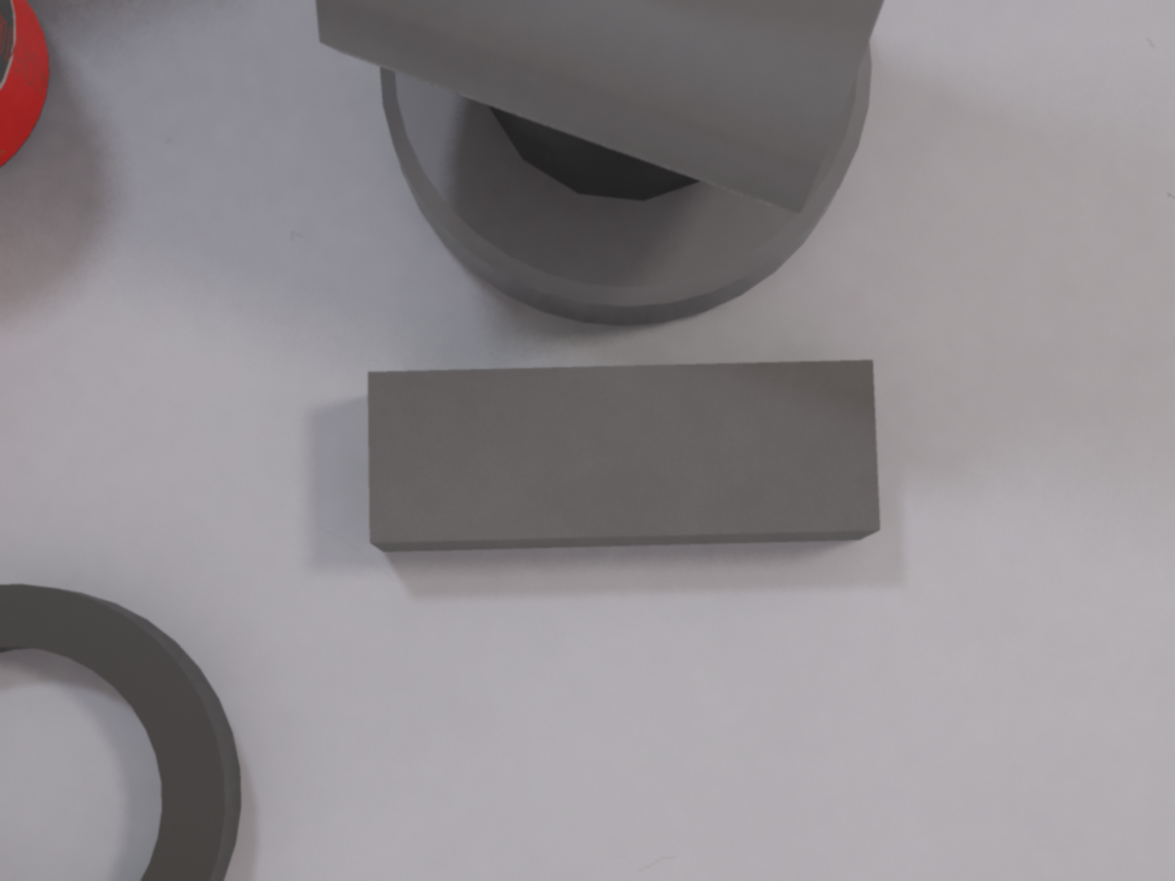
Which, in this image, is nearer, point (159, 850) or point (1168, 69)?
point (159, 850)

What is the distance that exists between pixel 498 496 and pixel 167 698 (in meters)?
0.095

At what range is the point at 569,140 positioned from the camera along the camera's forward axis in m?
0.442

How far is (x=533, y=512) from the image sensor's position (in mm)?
476

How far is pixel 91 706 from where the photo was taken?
504 millimetres

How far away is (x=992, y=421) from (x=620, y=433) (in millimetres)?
104

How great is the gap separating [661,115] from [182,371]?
0.625 ft

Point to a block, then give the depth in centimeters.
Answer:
[622,455], 47.8 centimeters

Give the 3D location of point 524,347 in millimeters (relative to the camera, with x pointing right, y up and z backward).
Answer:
(-17, 24, -516)

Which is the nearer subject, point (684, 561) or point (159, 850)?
point (159, 850)

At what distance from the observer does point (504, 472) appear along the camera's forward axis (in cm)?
47.7

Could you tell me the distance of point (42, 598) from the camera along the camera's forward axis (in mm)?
483

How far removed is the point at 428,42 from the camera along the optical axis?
378 mm

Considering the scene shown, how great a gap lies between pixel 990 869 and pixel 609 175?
0.657 ft

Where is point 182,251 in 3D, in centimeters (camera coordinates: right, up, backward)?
(-10.6, 5.0, -51.8)

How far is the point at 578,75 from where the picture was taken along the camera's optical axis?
14.58 inches

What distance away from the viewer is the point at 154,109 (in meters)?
0.523
